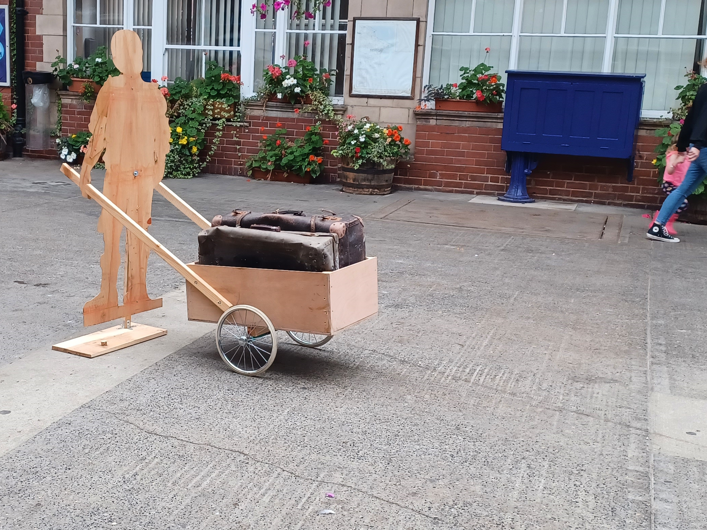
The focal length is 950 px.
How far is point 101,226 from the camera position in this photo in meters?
5.18

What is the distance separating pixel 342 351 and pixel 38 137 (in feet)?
31.6

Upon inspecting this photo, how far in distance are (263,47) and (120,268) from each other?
249 inches

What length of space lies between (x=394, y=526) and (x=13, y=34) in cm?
1207

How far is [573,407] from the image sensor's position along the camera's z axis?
4753 mm

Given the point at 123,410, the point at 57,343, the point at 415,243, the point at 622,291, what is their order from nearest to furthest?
the point at 123,410, the point at 57,343, the point at 622,291, the point at 415,243

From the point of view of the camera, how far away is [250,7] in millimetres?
12723

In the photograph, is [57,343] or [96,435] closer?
[96,435]

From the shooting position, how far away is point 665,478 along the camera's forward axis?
398cm

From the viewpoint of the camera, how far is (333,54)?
12648 millimetres

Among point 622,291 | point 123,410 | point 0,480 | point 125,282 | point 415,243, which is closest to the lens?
point 0,480

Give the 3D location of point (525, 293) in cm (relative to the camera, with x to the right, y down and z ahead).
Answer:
(123, 20, 706)

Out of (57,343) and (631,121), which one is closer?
(57,343)

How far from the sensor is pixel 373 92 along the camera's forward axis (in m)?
12.3

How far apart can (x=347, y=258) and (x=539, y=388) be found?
1.18 meters

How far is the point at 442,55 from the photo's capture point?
40.6 feet

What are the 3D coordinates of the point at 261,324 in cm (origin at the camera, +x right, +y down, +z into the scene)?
(-47, 31, 484)

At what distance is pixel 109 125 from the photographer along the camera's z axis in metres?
5.06

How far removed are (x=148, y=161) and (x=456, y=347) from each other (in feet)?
6.83

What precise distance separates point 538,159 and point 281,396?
25.9ft

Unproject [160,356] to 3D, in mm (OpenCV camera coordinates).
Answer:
(-1058, 506, 5115)

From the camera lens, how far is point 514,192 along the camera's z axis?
11797 mm
